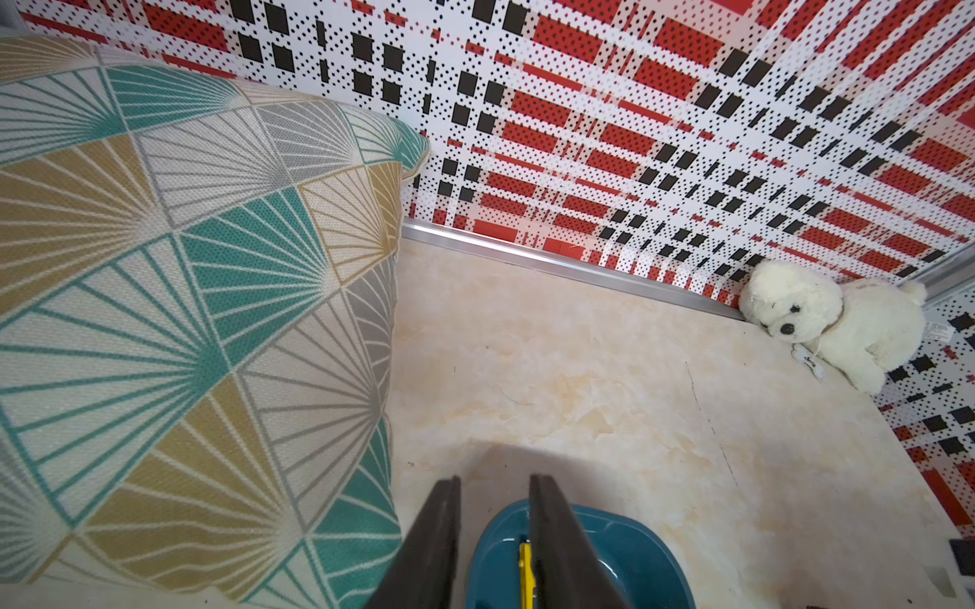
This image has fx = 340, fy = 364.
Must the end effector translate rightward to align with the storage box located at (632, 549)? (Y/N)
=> Y
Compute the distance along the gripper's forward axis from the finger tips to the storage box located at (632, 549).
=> Around 9.9 cm to go.
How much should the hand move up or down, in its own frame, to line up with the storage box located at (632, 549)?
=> You'd move 20.2 cm down.
